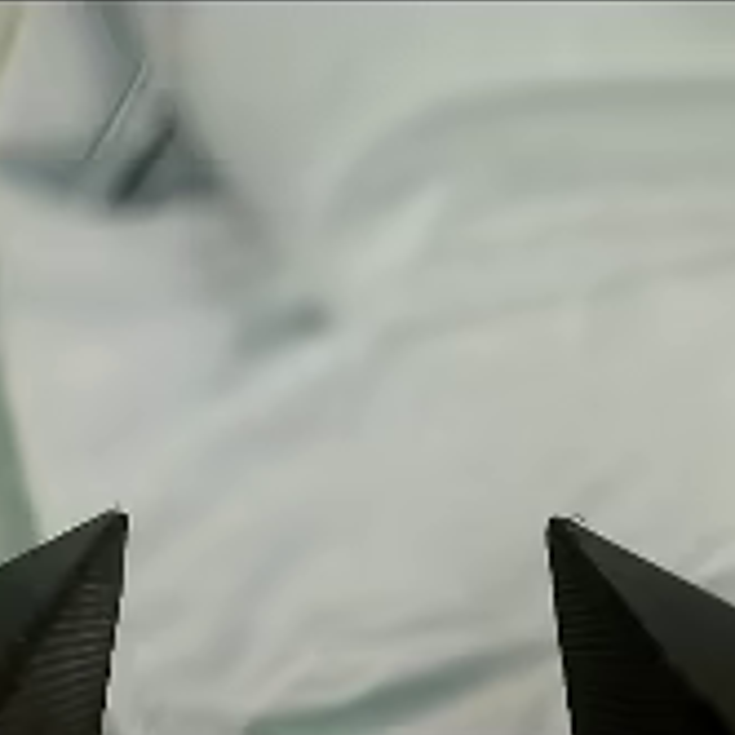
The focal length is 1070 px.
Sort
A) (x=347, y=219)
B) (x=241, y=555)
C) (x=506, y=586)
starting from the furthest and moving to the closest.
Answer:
(x=506, y=586), (x=241, y=555), (x=347, y=219)

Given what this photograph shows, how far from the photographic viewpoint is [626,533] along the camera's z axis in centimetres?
33.9

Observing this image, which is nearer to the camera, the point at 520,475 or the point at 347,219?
the point at 347,219

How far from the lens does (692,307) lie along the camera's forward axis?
0.945 ft

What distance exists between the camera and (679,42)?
233 mm

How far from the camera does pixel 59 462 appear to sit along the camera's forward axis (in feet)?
0.787

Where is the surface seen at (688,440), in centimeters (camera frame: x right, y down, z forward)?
(9.7, 2.2, 32.3)

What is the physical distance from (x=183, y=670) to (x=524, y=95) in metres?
0.179

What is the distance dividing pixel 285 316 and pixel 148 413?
1.51 inches

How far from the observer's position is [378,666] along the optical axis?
0.330m

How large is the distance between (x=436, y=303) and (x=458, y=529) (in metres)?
0.082

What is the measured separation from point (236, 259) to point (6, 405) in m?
0.059

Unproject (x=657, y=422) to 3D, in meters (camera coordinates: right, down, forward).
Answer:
(0.085, 0.016, 0.312)

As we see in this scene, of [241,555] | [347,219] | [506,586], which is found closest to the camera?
[347,219]

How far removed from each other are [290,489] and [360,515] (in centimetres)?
2.6

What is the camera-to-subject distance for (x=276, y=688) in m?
0.317

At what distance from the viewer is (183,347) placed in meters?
0.234

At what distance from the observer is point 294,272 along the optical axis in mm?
233

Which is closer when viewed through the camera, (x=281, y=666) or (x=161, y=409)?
(x=161, y=409)

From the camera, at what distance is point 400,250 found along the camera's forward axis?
0.787ft

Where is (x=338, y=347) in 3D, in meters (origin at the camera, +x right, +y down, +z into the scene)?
(-0.007, -0.005, 0.250)

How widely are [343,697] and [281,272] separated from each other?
0.161 meters
